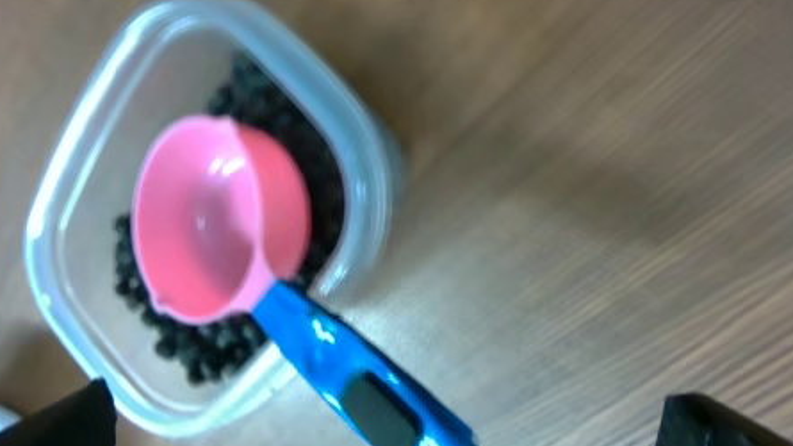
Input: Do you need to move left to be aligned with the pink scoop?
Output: yes
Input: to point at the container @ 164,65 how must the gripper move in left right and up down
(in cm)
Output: Adjust 8.3 cm left and 3.2 cm up.
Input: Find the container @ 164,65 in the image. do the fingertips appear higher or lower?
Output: In the image, the fingertips appear lower than the container @ 164,65.
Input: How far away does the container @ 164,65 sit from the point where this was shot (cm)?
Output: Estimated at 20.5 cm.
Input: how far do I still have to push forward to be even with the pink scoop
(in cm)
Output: Estimated 13.5 cm.
